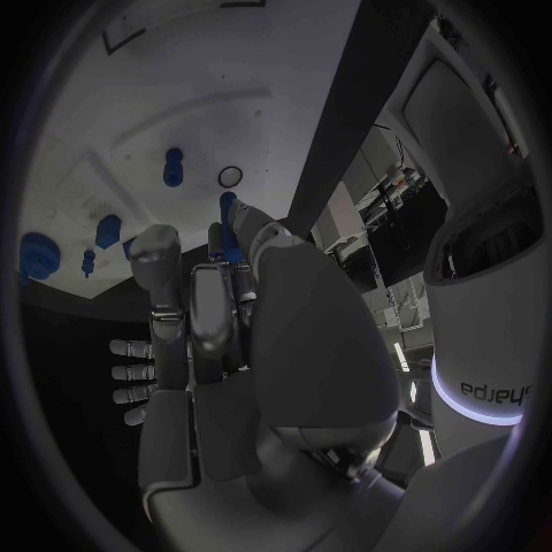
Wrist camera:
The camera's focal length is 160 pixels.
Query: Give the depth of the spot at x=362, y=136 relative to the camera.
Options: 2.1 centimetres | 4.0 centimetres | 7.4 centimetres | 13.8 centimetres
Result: 13.8 centimetres
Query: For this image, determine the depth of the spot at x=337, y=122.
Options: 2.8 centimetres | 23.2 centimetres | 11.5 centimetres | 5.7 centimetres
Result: 11.5 centimetres
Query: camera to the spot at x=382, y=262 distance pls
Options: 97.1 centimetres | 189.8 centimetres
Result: 97.1 centimetres
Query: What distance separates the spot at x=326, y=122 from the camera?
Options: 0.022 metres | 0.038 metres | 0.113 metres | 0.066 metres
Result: 0.113 metres
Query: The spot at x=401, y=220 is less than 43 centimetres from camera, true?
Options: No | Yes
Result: No
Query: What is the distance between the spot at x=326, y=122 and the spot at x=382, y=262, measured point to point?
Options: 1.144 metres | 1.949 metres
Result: 1.144 metres
